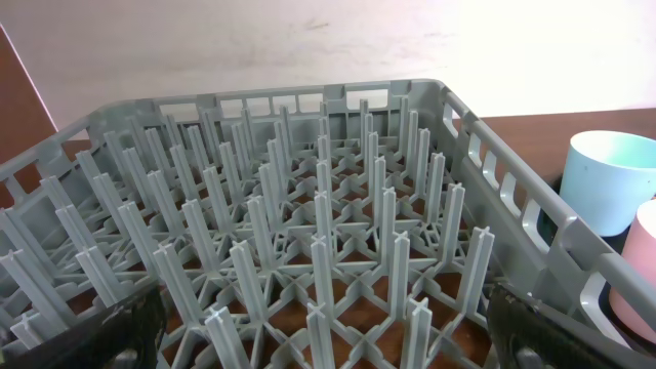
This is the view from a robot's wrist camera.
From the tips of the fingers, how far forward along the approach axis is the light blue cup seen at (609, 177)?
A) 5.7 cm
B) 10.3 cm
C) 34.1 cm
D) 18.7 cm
D)
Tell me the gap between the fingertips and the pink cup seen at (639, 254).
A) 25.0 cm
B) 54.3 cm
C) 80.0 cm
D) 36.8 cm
A)
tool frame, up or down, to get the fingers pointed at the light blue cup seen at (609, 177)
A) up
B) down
B)
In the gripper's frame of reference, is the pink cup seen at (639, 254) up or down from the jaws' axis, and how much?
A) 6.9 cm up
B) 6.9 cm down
B)
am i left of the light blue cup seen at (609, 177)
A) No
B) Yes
B)
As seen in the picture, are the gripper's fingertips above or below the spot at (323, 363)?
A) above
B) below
A)
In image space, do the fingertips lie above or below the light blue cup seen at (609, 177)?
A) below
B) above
A)
